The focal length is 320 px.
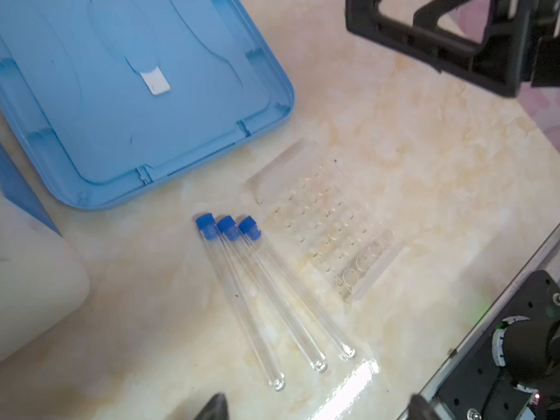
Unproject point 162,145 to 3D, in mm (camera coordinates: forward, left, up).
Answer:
(322, 110, 56)

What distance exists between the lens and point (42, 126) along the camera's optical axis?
31.1 centimetres

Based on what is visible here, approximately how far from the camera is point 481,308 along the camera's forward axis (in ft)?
1.05

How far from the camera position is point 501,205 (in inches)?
14.44

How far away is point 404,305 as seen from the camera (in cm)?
31.0

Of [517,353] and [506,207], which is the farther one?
[506,207]

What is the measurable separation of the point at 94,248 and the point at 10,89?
6.15 inches

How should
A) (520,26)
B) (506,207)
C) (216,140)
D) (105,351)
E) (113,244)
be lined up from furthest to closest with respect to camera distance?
(506,207)
(216,140)
(113,244)
(105,351)
(520,26)

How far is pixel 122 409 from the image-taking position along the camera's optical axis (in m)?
0.25

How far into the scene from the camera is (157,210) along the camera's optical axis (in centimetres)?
30.7

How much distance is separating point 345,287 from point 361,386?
0.09 m

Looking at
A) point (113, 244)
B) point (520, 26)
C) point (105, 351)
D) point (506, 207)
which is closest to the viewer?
point (520, 26)

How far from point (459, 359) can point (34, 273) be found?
0.35m

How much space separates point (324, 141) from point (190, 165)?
0.14 meters

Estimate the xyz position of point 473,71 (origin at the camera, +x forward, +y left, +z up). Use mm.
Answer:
(108, -69, 46)

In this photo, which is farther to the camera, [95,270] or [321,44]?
[321,44]

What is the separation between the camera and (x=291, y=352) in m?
0.28

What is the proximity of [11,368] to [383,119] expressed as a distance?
0.41 m

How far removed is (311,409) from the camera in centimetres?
26.8

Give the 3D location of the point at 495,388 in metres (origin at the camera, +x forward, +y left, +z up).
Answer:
(0.284, -0.217, -0.168)

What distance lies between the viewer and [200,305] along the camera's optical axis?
28.5 centimetres

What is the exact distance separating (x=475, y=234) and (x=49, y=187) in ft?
1.40

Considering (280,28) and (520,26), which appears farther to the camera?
(280,28)
